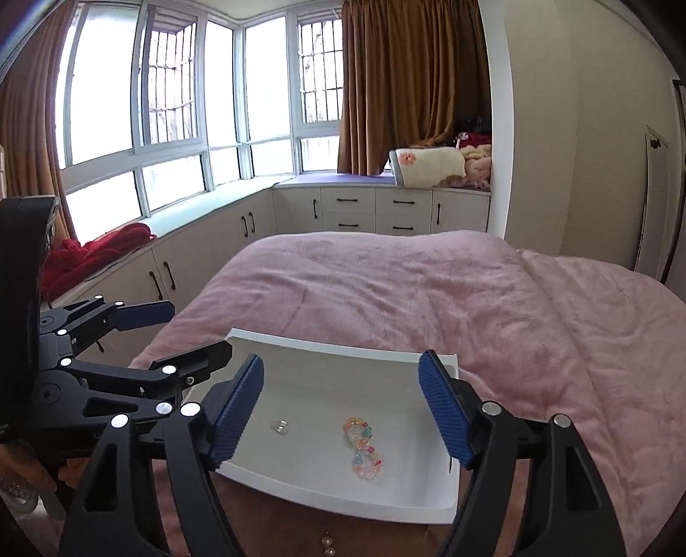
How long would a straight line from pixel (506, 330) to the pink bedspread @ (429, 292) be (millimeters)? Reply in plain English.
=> It comes to 195 millimeters.
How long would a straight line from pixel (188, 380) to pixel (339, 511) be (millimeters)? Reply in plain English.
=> It comes to 156 millimeters.
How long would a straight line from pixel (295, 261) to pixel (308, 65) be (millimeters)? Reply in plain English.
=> It comes to 2396 millimeters.
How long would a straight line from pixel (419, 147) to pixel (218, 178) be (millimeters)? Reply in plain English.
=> It comes to 1670 millimeters.
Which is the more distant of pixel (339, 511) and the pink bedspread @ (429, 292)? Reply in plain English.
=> The pink bedspread @ (429, 292), it's more distant.
